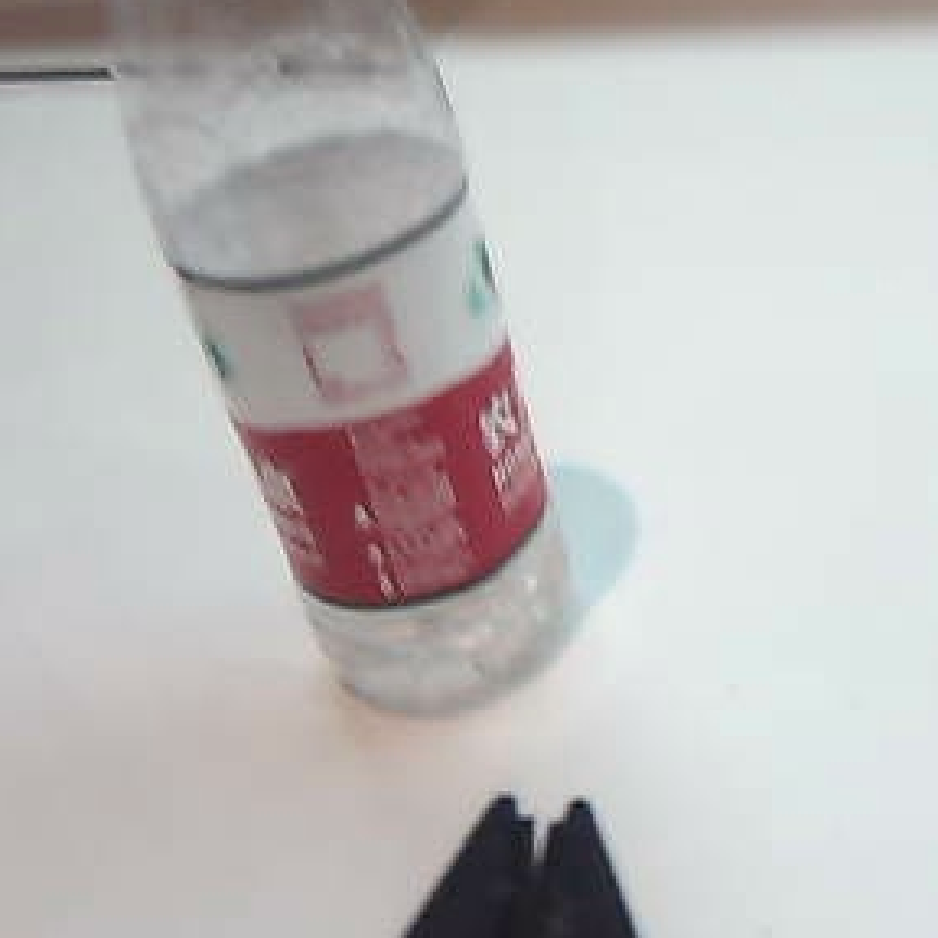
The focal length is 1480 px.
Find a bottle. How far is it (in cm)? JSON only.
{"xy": [281, 89], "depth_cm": 27.8}
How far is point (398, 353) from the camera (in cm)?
30.5
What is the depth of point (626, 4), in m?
0.734
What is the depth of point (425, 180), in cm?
29.8
